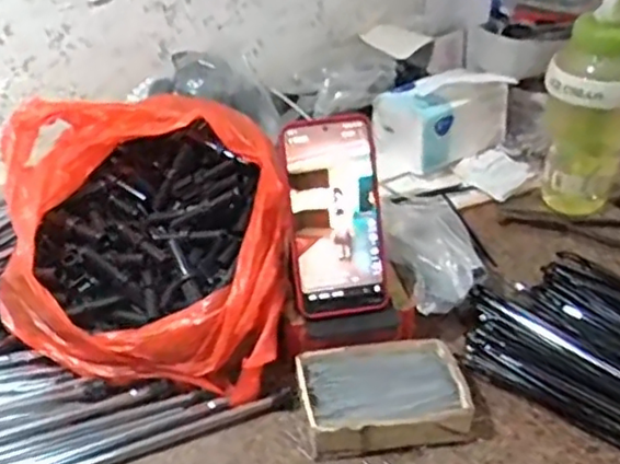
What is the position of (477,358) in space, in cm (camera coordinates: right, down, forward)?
(14.7, 11.3, 62.3)

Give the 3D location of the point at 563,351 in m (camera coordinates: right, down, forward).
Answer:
(0.219, 0.105, 0.615)

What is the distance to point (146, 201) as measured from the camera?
2.261ft

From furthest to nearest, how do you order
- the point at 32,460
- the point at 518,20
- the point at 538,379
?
the point at 518,20 → the point at 538,379 → the point at 32,460

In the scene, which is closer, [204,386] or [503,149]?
[204,386]

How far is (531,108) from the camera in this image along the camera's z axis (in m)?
0.940

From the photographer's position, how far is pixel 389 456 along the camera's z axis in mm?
551

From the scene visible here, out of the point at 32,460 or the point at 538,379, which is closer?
the point at 32,460

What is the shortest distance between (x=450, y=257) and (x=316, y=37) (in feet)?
1.477

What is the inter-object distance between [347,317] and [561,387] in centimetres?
18.5

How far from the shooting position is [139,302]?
0.598 metres

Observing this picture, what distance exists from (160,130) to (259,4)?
34.6 centimetres

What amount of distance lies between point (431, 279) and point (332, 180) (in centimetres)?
13.6

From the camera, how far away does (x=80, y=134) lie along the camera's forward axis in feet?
2.098

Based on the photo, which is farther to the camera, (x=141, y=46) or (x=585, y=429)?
(x=141, y=46)

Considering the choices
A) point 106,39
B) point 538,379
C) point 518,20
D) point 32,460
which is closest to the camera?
point 32,460

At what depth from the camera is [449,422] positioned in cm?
54.0

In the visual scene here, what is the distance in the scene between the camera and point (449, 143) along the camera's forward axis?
893 mm

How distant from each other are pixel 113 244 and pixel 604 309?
45.2 cm

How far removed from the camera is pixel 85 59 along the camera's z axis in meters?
0.824

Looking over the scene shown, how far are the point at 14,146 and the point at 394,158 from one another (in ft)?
1.495

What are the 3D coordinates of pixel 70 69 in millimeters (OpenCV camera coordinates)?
(-284, -193, 818)

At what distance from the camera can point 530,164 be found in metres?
0.891
